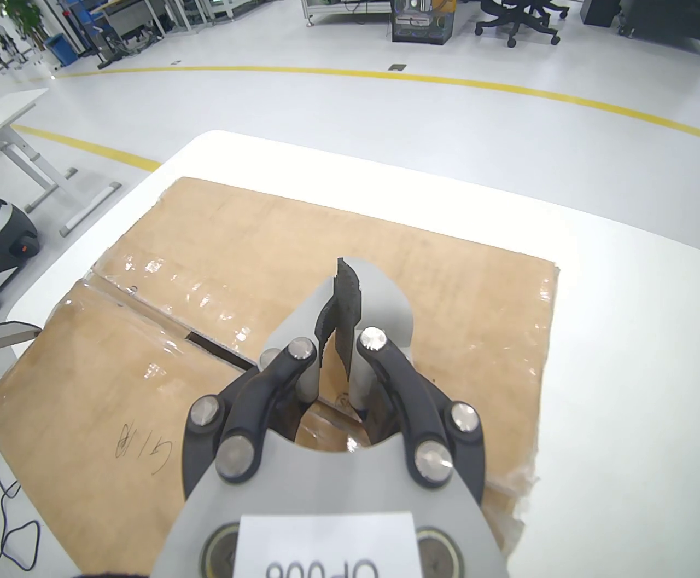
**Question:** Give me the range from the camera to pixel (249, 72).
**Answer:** 234.3 cm

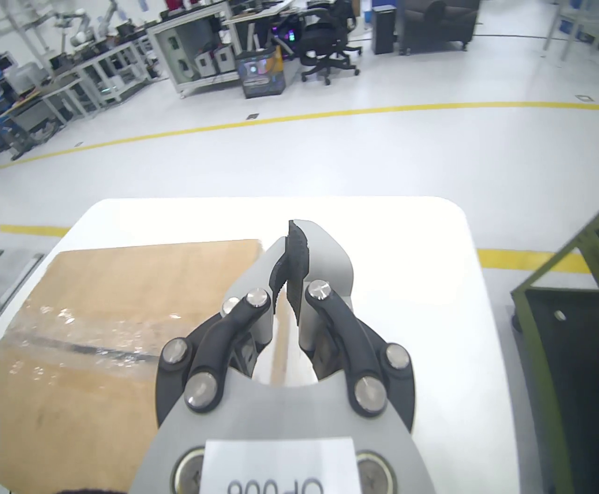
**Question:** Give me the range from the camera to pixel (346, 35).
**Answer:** 222.3 cm

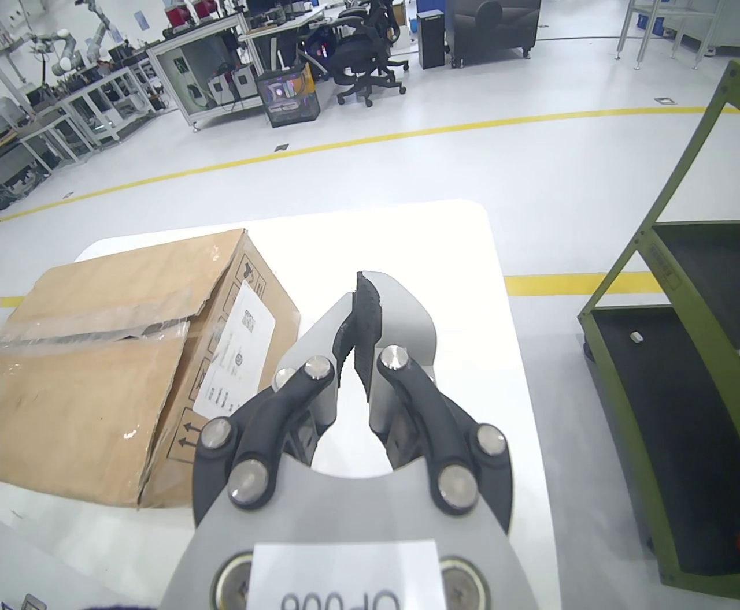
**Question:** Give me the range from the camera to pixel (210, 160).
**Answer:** 250.9 cm

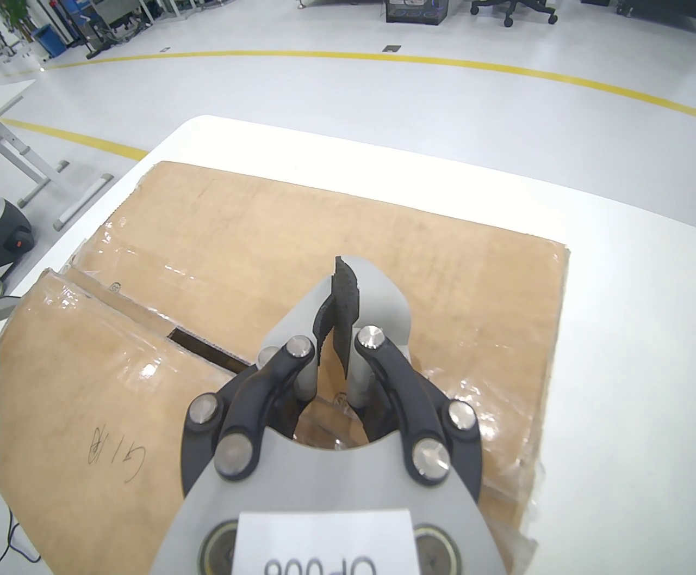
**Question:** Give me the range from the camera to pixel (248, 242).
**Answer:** 16.3 cm

